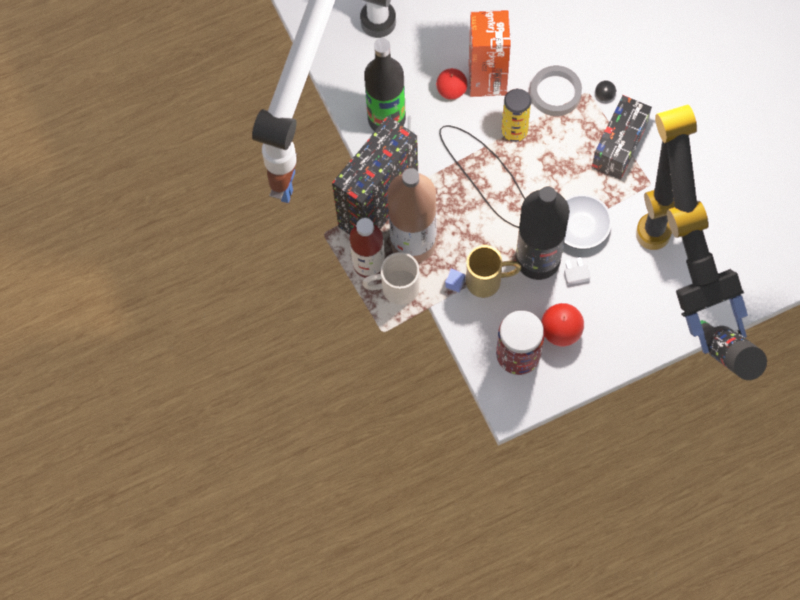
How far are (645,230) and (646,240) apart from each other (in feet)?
0.065

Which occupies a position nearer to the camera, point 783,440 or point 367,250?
point 367,250

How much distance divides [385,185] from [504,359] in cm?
38.8

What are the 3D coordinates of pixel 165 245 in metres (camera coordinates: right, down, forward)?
(-0.584, -0.136, 4.280)

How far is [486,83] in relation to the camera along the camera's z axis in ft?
11.012

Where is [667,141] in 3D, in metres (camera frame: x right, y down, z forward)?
(0.452, -0.268, 2.905)

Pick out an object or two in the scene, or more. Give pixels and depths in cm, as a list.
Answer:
- bowl [587,221]: 330.9 cm

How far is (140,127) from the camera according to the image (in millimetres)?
4393

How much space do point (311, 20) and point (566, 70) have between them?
26.87 inches

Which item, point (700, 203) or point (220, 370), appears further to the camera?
point (220, 370)

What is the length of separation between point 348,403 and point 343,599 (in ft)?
1.547

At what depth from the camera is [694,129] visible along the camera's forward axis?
289.4 cm

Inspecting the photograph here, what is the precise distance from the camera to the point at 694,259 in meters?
2.960

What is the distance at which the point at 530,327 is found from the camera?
10.164ft

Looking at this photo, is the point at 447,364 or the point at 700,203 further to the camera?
the point at 447,364

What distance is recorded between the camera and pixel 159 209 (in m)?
4.314

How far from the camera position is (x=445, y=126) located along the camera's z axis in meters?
3.385

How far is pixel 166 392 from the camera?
163.38 inches
